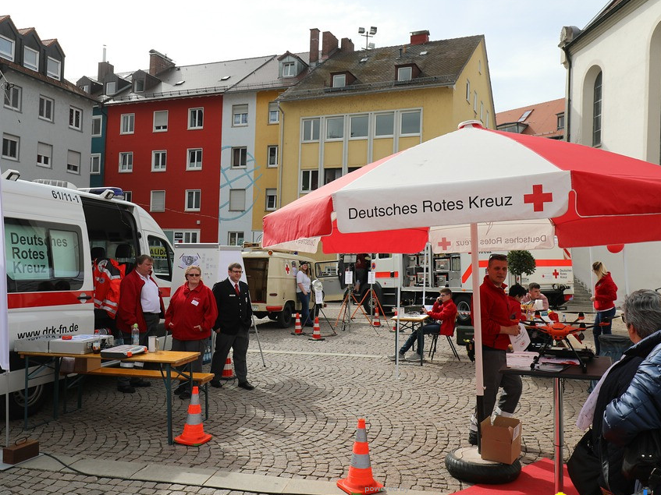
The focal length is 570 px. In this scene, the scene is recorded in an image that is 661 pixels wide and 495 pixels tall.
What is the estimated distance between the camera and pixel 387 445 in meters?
5.55

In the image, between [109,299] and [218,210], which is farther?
[218,210]

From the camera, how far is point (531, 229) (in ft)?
22.7

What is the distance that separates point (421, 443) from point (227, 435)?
1947mm

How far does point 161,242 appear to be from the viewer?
9.74m

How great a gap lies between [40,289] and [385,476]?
4.20 m

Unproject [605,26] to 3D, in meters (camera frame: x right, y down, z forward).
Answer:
(10.85, -8.72, 22.94)

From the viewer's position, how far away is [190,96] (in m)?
36.6

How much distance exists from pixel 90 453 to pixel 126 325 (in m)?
2.79

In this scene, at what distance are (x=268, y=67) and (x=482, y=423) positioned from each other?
3601 centimetres

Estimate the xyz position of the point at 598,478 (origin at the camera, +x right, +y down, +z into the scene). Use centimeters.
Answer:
(143, 124, 313)

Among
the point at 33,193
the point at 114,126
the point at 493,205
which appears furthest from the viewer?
the point at 114,126

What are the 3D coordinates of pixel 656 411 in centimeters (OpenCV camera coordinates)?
(129, 65, 232)

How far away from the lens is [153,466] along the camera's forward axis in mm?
4837

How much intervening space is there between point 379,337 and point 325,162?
20.0 m

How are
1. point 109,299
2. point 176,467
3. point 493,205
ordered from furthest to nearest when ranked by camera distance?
point 109,299
point 176,467
point 493,205

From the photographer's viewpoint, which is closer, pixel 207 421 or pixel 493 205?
pixel 493 205

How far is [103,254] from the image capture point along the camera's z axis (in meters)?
9.26

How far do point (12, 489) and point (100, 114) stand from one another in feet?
128

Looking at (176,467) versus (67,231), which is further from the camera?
(67,231)

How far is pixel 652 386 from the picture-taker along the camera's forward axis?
2.33 m

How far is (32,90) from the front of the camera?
97.7 feet

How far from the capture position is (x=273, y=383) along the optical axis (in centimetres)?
837
